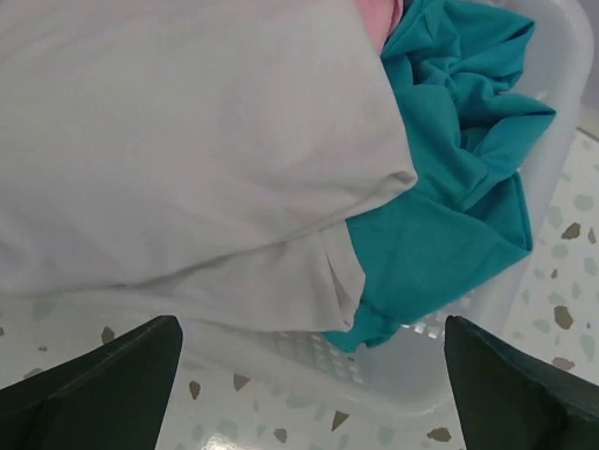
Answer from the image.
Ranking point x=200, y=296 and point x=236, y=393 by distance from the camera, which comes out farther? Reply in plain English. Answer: Point x=236, y=393, I'd say.
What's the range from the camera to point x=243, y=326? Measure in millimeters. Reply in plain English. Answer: Maybe 233 millimeters.
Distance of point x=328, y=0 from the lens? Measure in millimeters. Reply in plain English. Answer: I'd say 243 millimeters.
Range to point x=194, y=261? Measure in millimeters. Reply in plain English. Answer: I'd estimate 220 millimeters.
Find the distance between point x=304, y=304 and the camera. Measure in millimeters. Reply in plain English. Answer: Depth: 233 millimeters.
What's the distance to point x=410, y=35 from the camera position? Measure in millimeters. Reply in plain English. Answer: Roughly 251 millimeters from the viewpoint.
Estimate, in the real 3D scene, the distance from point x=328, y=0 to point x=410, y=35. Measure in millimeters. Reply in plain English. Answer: Estimated: 48 millimeters.
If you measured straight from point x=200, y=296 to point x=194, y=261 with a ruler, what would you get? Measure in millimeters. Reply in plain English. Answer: Best guess: 20 millimeters.
